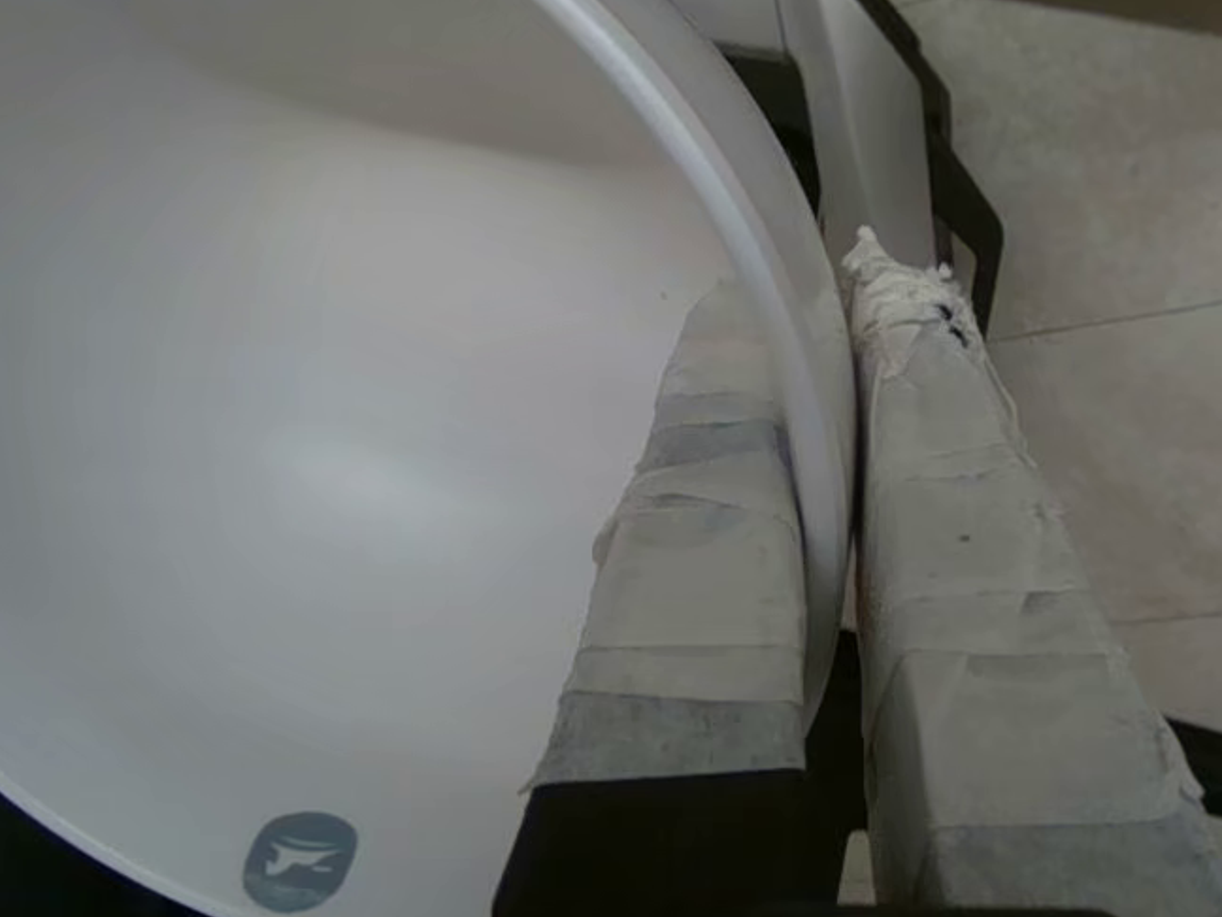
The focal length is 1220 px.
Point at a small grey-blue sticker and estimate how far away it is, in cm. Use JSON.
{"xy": [298, 863], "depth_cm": 16.0}
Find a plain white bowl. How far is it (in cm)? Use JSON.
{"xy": [231, 174], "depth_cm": 16.3}
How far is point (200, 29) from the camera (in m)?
0.145
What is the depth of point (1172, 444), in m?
1.210
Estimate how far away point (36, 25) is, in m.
0.138
